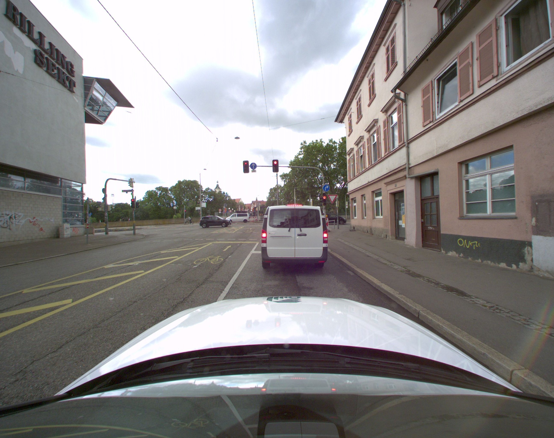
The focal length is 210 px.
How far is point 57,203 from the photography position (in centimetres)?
1644

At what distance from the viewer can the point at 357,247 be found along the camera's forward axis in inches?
375

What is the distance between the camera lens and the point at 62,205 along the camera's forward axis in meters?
17.0

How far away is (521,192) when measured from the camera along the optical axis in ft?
16.6

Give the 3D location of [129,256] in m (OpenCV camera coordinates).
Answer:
(-6.19, 1.57, 8.47)

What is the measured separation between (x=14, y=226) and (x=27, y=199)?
198 cm

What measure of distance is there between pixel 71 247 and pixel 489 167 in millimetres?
19142

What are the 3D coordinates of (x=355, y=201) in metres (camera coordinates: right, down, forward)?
(6.74, -1.49, 18.84)

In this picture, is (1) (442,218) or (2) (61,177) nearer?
(1) (442,218)

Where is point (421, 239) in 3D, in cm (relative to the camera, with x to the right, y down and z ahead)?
(610, 91, 898)

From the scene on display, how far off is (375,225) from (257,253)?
8643mm

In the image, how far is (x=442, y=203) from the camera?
7.50 metres

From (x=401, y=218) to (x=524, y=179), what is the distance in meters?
6.02

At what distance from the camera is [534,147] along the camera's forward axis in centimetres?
477

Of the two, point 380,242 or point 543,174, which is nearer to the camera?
point 543,174

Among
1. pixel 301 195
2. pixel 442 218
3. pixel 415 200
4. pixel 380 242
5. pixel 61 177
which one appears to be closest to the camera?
pixel 442 218

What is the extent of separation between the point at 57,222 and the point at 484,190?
25.9m

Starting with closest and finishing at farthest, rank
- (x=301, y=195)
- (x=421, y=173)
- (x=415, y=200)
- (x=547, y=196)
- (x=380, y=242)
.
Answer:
(x=547, y=196)
(x=421, y=173)
(x=415, y=200)
(x=380, y=242)
(x=301, y=195)

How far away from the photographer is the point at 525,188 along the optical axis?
497cm

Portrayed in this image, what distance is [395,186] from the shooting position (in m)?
10.6

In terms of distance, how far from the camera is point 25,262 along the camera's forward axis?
839cm

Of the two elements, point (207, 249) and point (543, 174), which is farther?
point (207, 249)

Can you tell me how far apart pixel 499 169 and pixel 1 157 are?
22.4m
